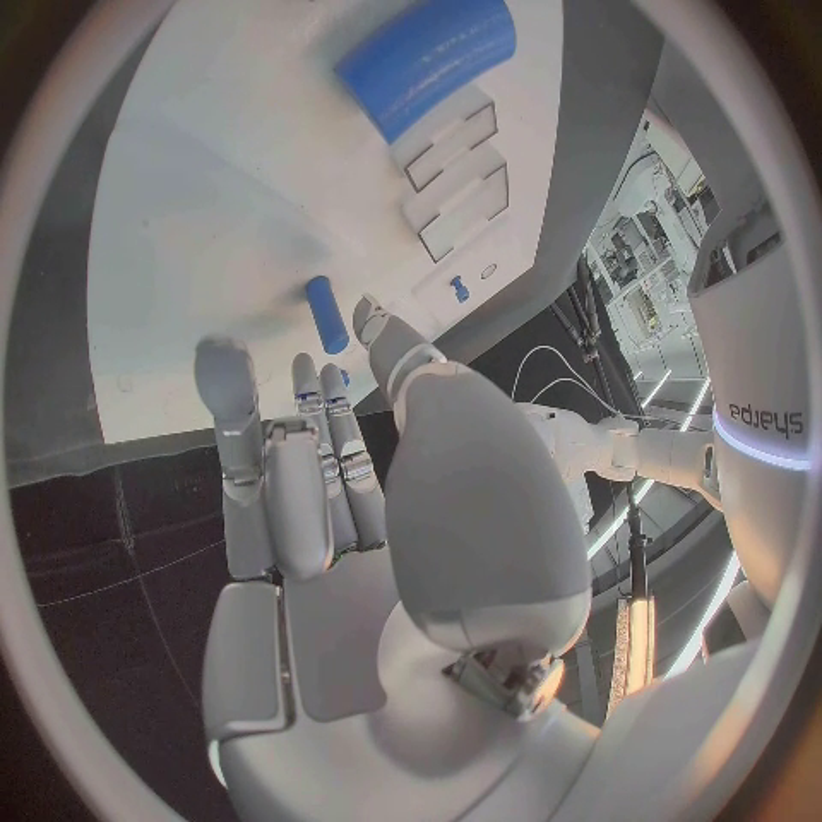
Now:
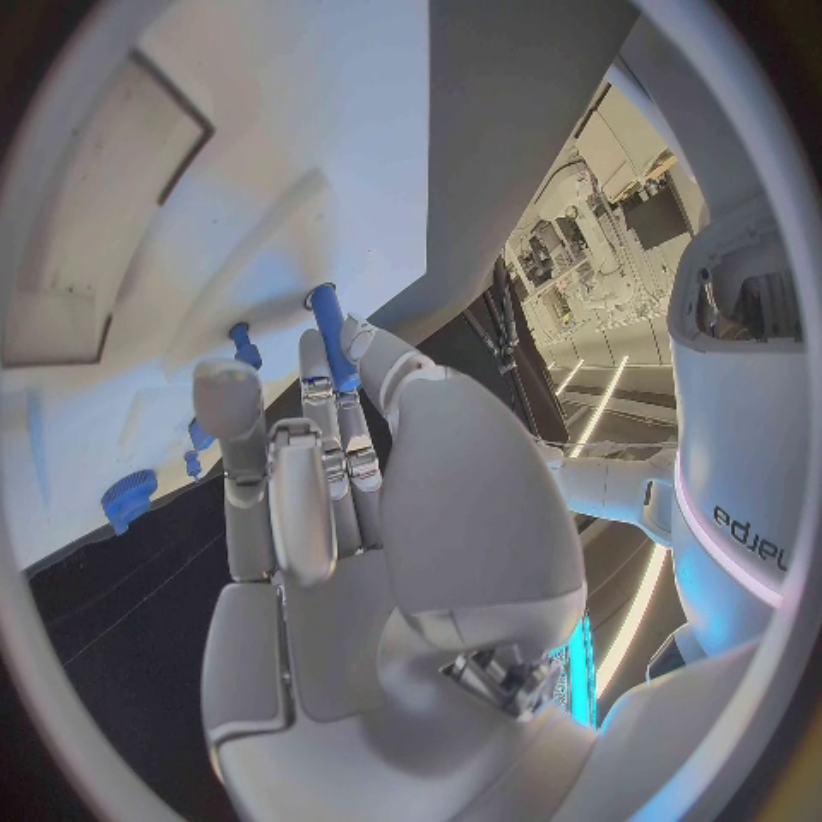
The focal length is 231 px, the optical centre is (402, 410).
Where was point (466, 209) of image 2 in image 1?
[558, 225]
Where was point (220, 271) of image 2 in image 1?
[465, 245]
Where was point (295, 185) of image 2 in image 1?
[498, 217]
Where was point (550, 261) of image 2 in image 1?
[634, 260]
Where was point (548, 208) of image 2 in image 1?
[628, 203]
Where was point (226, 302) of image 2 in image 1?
[458, 261]
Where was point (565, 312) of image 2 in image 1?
[651, 316]
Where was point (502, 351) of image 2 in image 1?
[586, 342]
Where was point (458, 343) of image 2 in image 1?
[547, 332]
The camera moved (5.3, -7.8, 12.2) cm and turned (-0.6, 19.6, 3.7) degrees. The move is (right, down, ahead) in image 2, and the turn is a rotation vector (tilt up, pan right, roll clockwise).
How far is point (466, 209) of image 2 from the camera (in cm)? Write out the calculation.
In image 1: (558, 225)
Lens distortion: too large to triangulate
Estimated depth: about 15.1 cm
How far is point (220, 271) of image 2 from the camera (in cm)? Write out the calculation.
In image 1: (465, 245)
Lens distortion: too large to triangulate
Estimated depth: about 6.5 cm
